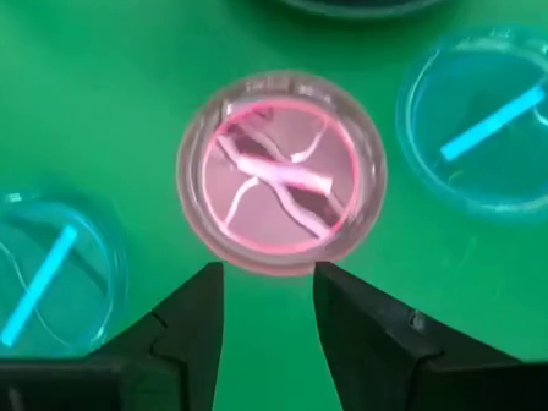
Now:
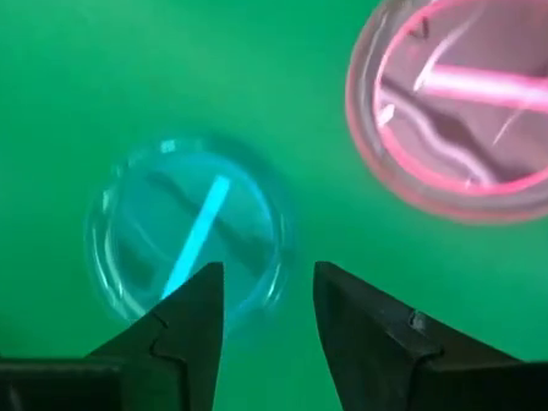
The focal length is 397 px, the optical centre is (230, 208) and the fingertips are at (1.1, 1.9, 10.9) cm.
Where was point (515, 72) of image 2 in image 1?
[298, 165]
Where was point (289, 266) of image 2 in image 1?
[121, 310]
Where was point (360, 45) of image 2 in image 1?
[186, 138]
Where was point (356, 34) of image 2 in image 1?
[182, 131]
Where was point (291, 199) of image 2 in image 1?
[130, 249]
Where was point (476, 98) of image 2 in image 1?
[273, 181]
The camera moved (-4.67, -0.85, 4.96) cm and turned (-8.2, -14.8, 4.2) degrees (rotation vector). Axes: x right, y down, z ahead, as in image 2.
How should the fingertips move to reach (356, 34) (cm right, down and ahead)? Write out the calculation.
Same point in image 1: (182, 131)
Lens distortion: small
With the camera's turn undone = (182, 131) rotated by (8.2, 14.8, -4.2) degrees = (277, 70)
Parallax in x = 277 - 356 = -79 px
Pixels from centre = 277 - 230 = 47 px
Depth = (focal length * move right - pixels from centre * move ahead) / parallax = (397 * (-4.67) - 47 * 4.96) / (-79) = (-1853.99 - 233.12) / (-79) = -2087.11 / (-79) = 26.4 cm
Right of the camera ≈ 8.5 cm
Down from the camera ≈ -11.6 cm
From the fingertips = (right, down, depth) - fingertips = (8.5, -11.6, 26.4) - (1.1, 1.9, 10.9) = (7.4, -13.5, 15.5) cm
Between the fingers? no
